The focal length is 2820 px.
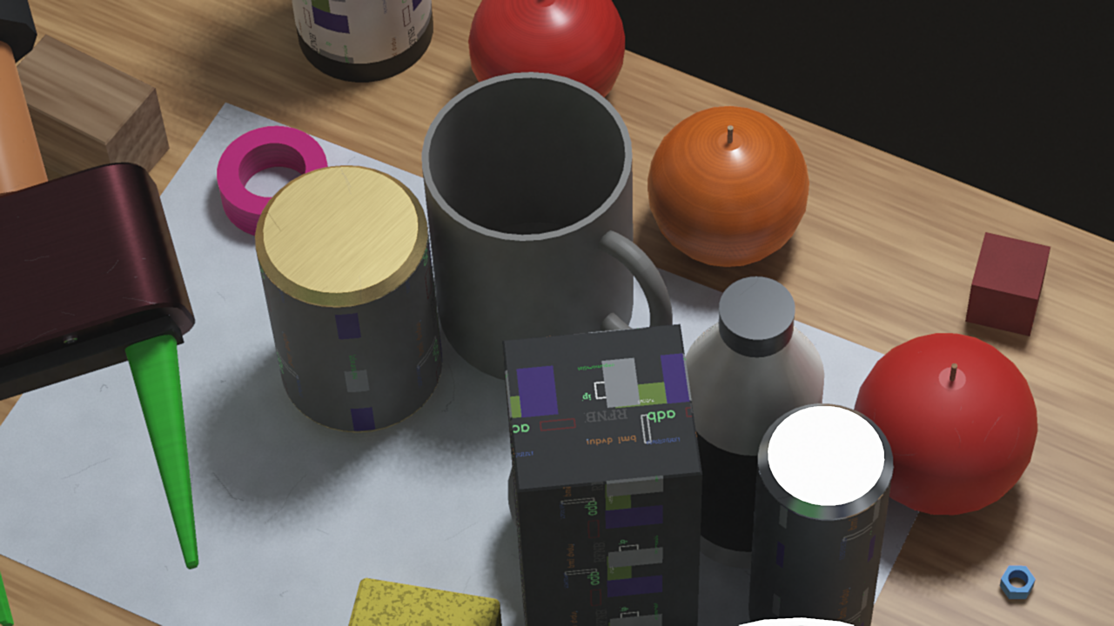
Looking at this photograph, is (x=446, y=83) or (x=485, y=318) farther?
(x=446, y=83)

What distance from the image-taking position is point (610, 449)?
1023mm

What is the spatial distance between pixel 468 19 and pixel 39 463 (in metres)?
0.32

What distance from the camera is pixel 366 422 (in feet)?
4.15

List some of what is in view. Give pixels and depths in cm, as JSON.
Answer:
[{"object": "block", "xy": [89, 110], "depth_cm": 132.1}, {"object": "can", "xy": [819, 516], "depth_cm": 109.5}]

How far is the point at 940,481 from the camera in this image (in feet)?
3.92

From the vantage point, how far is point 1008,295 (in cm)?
127.4

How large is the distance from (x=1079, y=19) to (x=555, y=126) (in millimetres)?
466

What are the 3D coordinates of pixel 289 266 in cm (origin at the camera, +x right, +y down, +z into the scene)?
(-11.3, -2.0, 119.3)

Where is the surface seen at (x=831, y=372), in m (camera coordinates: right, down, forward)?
(0.125, 0.027, 1.287)

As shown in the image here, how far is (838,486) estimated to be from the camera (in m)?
1.10

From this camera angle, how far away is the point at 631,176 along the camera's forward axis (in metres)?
1.22

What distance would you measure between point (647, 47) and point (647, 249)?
1.751 feet

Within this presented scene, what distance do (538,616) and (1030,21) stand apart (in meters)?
0.68

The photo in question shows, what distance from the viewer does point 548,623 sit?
110.1 centimetres

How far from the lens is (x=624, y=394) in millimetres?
1036

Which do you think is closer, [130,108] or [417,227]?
[417,227]

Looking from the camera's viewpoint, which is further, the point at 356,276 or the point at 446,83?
the point at 446,83
